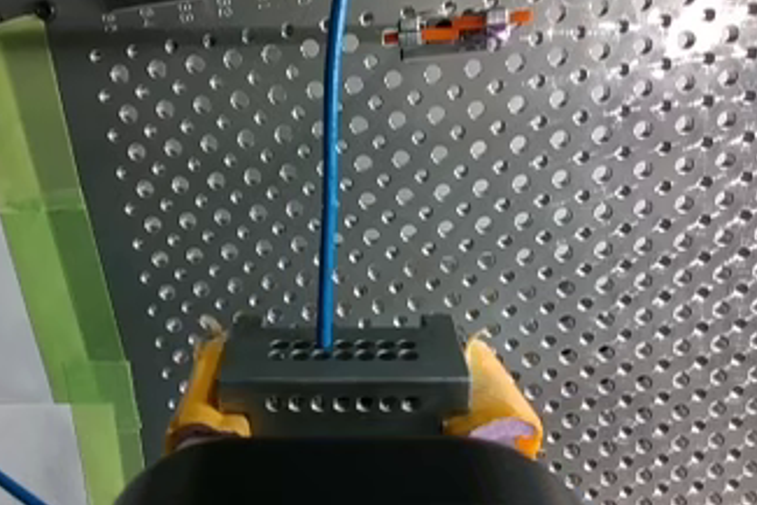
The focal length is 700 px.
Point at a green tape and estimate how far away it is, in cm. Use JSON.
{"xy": [3, 52], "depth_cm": 36.6}
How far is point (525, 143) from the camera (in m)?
0.36
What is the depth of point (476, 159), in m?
0.36
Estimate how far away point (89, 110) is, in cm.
37.2
